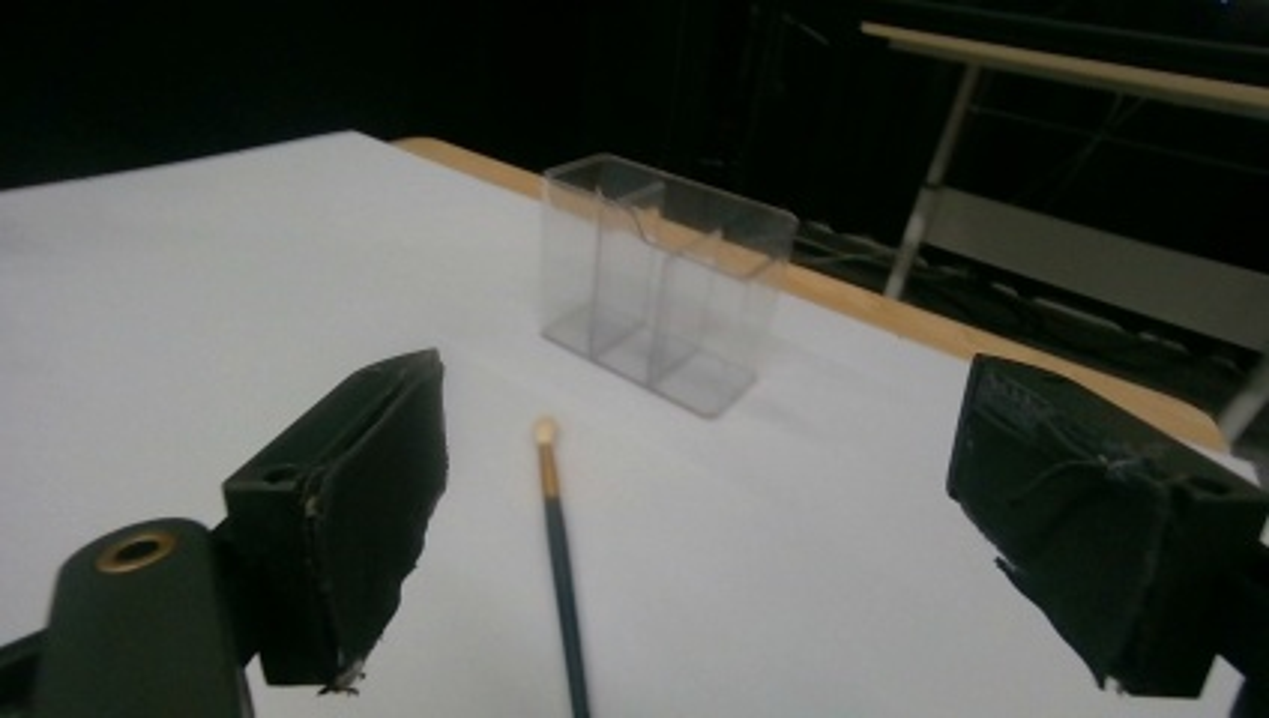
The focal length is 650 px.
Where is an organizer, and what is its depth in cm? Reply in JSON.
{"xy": [668, 279], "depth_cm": 32.4}
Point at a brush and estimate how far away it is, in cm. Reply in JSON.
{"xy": [558, 551], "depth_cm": 26.2}
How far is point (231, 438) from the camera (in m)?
0.301
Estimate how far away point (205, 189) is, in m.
0.532
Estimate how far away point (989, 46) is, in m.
1.079
